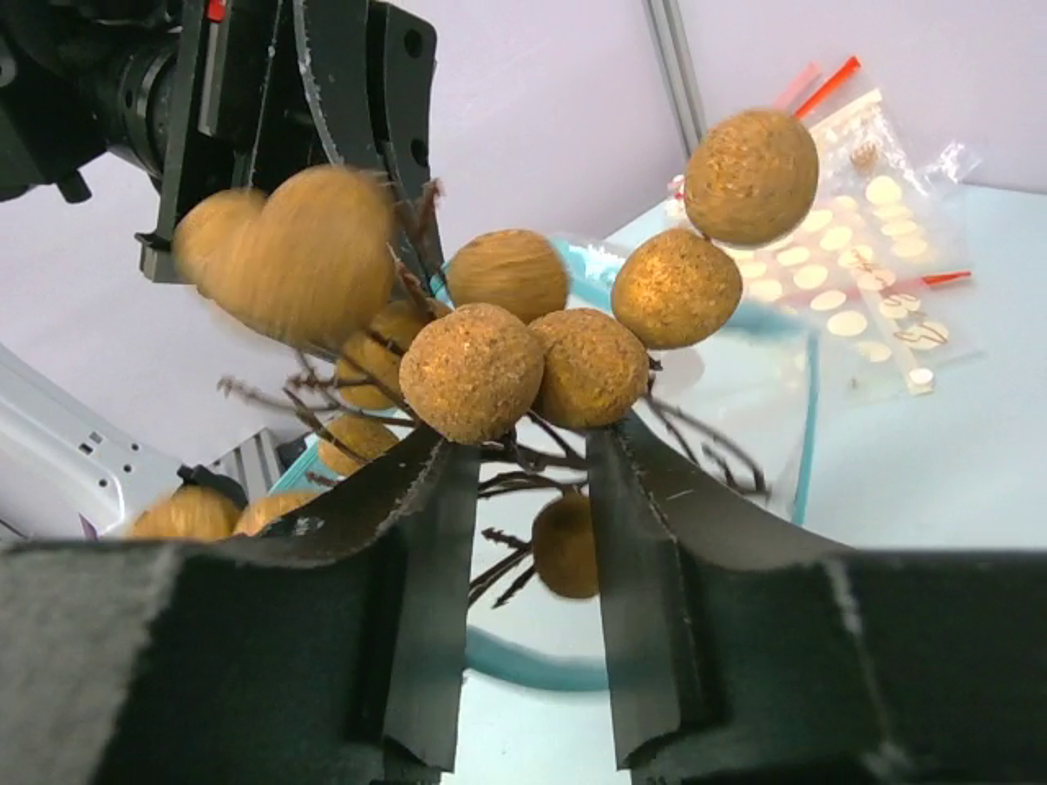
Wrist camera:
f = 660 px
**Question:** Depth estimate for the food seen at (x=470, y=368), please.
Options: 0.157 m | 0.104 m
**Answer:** 0.104 m

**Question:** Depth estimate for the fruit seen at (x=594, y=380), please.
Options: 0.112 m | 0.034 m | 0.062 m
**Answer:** 0.112 m

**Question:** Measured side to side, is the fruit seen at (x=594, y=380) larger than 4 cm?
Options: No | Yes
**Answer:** No

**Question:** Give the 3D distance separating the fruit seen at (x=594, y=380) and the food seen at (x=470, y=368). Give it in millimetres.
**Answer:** 22 mm

